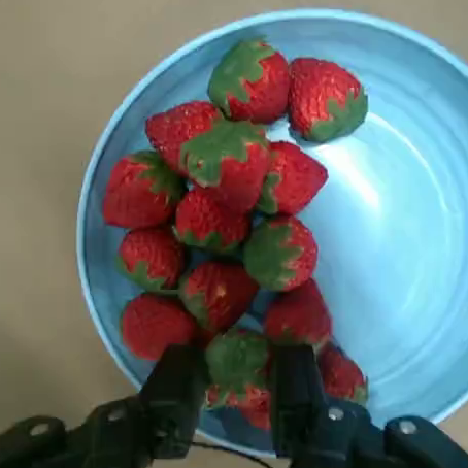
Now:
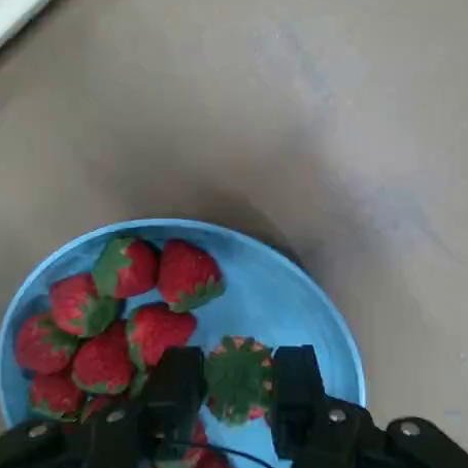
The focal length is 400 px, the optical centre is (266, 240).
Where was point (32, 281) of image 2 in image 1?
[130, 104]
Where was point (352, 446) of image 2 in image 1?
on the gripper
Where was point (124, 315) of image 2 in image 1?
hidden
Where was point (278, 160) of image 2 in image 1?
out of view
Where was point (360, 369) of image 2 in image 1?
out of view
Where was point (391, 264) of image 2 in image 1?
out of view
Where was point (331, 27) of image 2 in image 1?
out of view
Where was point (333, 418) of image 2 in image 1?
on the gripper
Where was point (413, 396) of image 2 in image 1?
out of view
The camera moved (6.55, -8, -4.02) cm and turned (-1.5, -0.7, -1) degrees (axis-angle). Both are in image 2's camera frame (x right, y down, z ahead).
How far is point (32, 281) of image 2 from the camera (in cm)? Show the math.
Same point in image 1: (130, 104)
Lens distortion: small
Corrected for the turn = (130, 104) rotated by (1.5, 0.7, 1) degrees = (137, 90)
Disparity in y = 90 - 281 = -191 px
Pixels from centre = 90 - 240 = -150 px
Depth = (focal length * move down - pixels from centre * move ahead) / disparity = (400 * (-8) - (-150) * (-4.02)) / (-191) = (-3200 - 603) / (-191) = -3803 / (-191) = 19.9 cm
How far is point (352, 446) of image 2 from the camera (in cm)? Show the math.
Same point in image 1: it moves with the camera, so can't triangulate
Depth by eye ~ 8.9 cm
